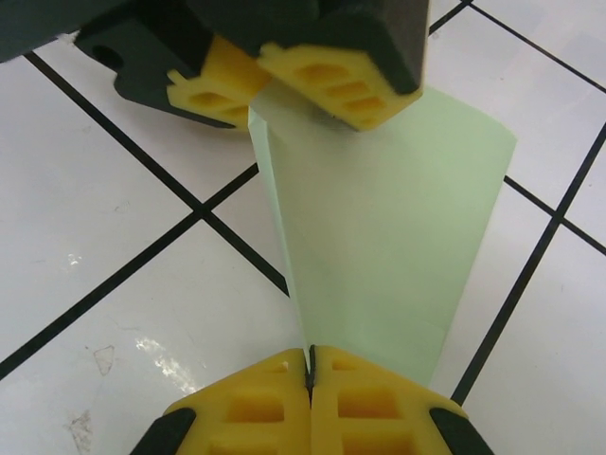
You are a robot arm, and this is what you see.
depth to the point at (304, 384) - 71 millimetres.
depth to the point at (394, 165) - 140 millimetres.
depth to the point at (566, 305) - 134 millimetres.
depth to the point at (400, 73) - 72 millimetres.
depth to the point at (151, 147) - 135 millimetres.
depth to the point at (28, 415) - 93 millimetres.
